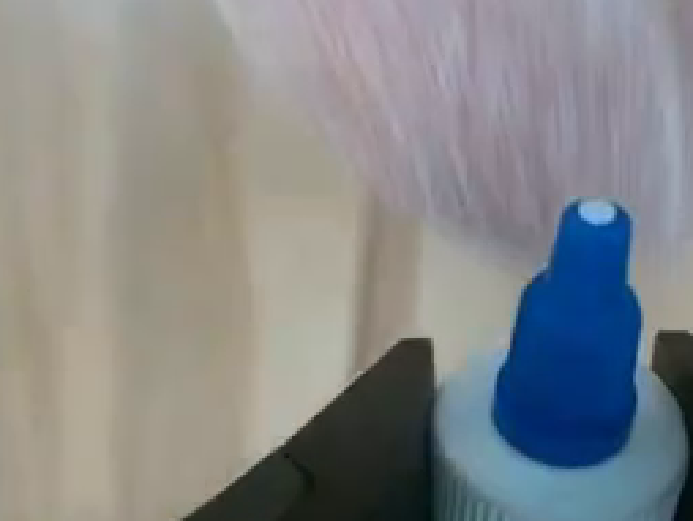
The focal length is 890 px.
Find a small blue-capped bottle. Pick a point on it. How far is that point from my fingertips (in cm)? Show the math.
Where the fingertips would meet: pixel (554, 370), depth ≈ 11.0 cm
Small blue-capped bottle: pixel (560, 424), depth ≈ 8.3 cm
Ahead = object depth − fingertip depth = 8.3 − 11.0 = -2.7 cm
Right of the fingertips ≈ -0.2 cm
Down from the fingertips ≈ 0.0 cm
Distance = √(ahead² + right² + down²) = √((-2.7)² + (-0.2)² + 0.0²) = 2.7 cm
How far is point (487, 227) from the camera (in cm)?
18.9
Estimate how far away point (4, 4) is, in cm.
17.2
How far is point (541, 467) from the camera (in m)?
0.08
